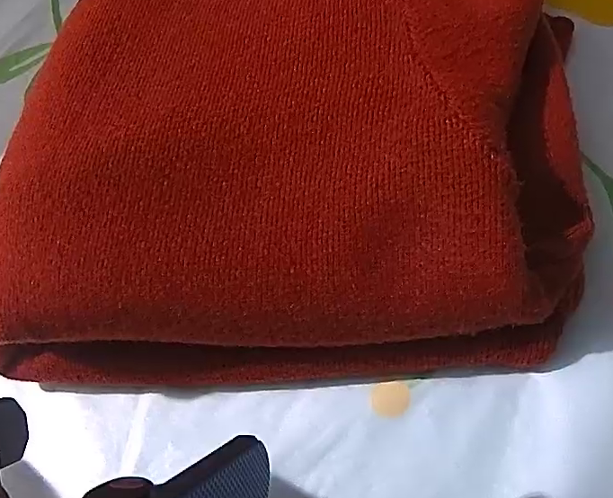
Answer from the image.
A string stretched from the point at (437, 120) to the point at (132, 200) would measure 105 mm.
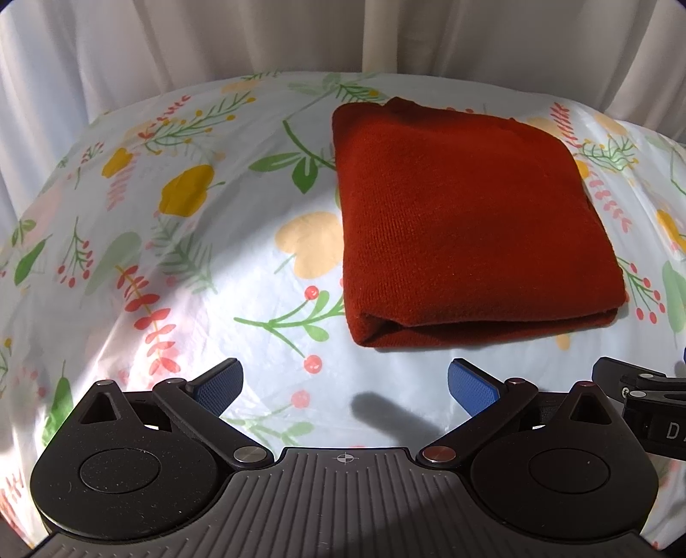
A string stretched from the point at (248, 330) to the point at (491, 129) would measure 291 mm.
